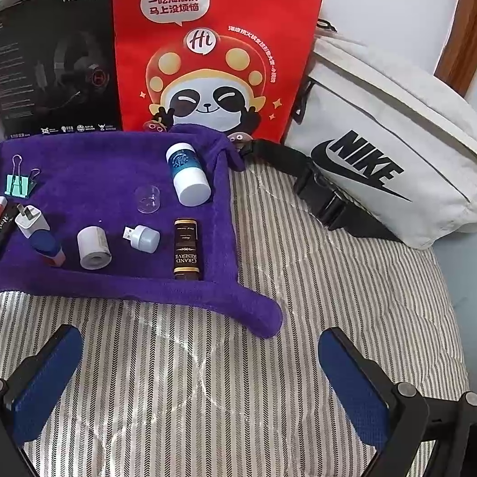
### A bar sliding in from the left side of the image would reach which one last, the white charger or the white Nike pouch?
the white Nike pouch

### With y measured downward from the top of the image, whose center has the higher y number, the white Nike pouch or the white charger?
the white charger

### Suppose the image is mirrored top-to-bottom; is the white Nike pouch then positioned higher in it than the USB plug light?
no

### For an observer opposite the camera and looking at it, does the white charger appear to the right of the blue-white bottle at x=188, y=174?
yes

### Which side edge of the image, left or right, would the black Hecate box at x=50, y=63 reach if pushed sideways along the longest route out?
right

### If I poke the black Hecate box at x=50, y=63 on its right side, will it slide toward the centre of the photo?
no

